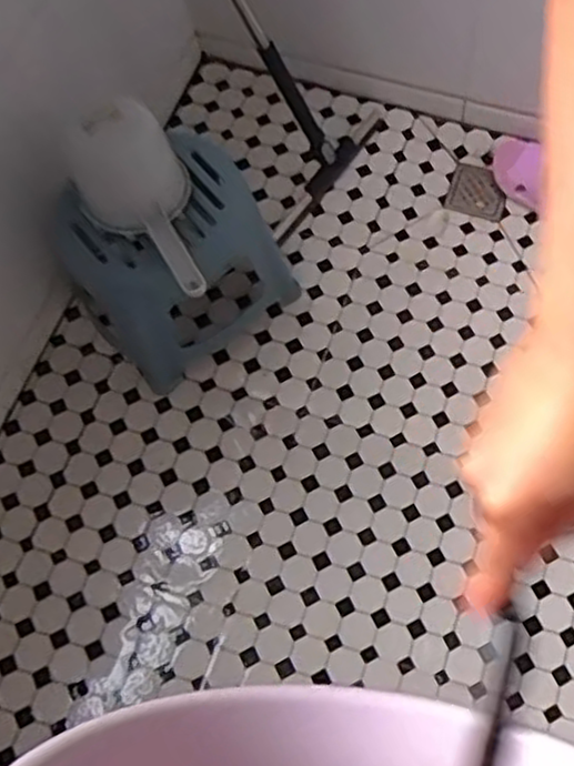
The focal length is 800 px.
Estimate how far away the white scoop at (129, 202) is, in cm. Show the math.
Edge pixels: (90, 113), (197, 297)
Physical size ≈ 26.6 cm
Apparent size = sqrt((197 - 90)^2 + (297 - 113)^2) = 213 px
Distance from the camera = focal length * physical size / apparent size = 800 * 26.6 / 213 = 99.9 cm
